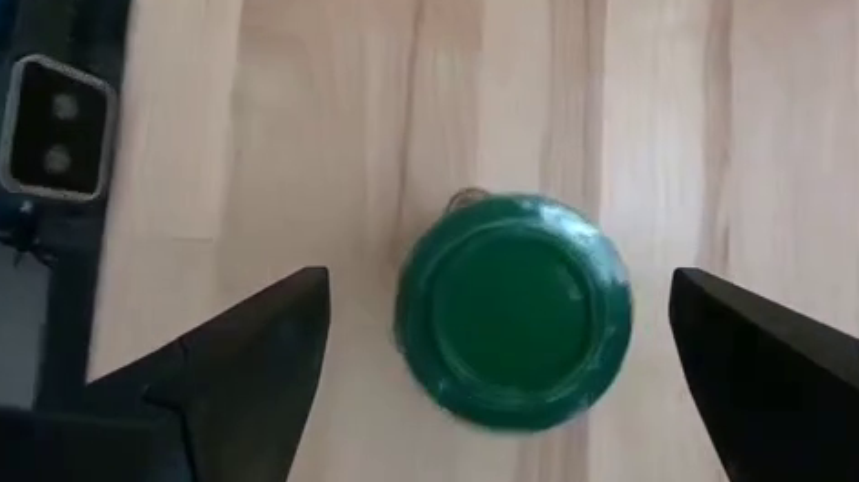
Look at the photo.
Tell me the distance from the viewpoint to the green-lidded jar. No need to be exact. Write numbers in words.
Eleven centimetres.
